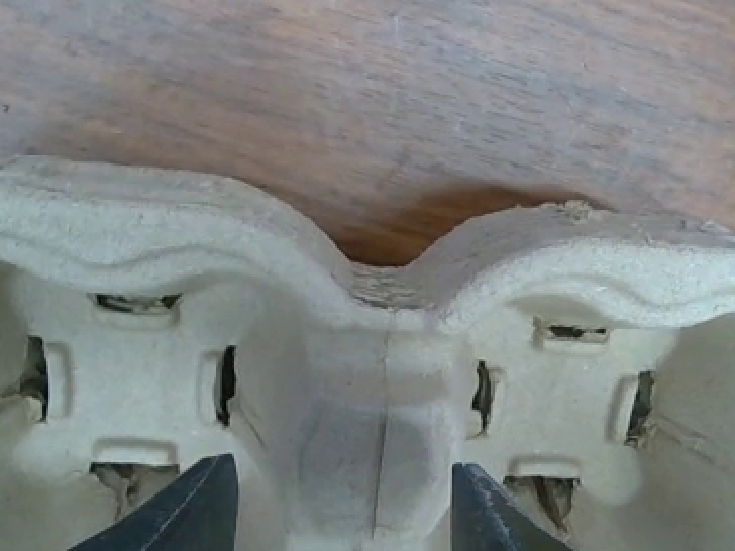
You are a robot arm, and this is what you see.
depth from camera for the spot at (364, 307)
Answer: About 15.2 cm.
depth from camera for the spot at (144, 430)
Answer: About 19.4 cm.
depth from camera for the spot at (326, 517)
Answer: About 16.1 cm.
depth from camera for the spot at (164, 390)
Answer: About 19.3 cm.
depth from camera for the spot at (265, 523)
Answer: About 18.0 cm.
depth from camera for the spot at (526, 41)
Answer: About 21.3 cm.
